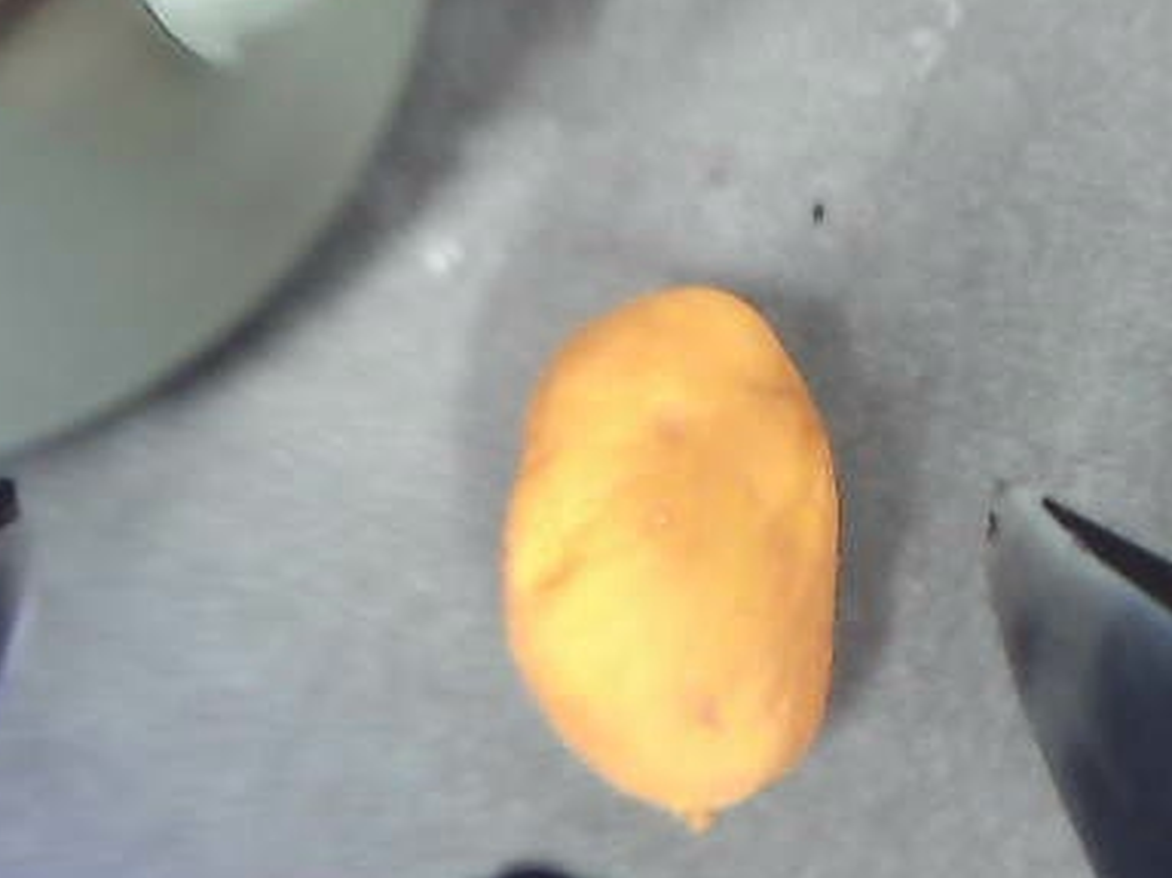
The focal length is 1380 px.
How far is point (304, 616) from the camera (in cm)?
30.2
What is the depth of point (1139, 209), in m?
0.295
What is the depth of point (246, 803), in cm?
29.1
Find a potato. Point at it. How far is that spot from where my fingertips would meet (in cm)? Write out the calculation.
Where the fingertips would meet: pixel (512, 515), depth: about 13.4 cm
Potato: pixel (674, 546), depth: about 23.5 cm
Forward = object depth - fingertip depth = 23.5 - 13.4 = 10.1 cm
Right of the fingertips: about 2.8 cm
Down from the fingertips: about 2.5 cm
Total distance = sqrt(forward^2 + right^2 + down^2) = sqrt(10.1^2 + 2.8^2 + 2.5^2) = 10.8 cm
